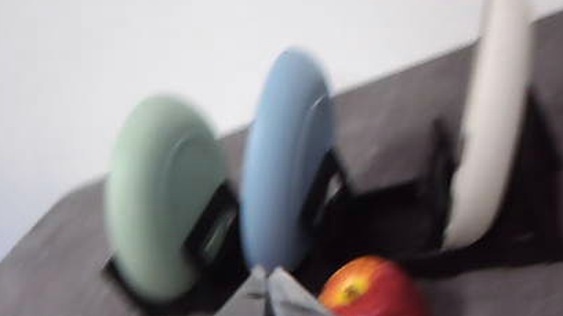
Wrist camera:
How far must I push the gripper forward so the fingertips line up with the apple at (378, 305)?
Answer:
21.3 centimeters
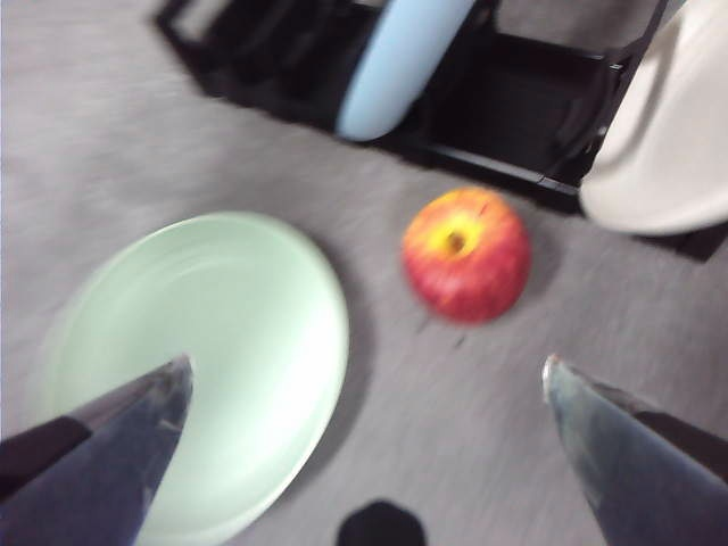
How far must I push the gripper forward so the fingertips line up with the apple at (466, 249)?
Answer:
13.6 centimeters
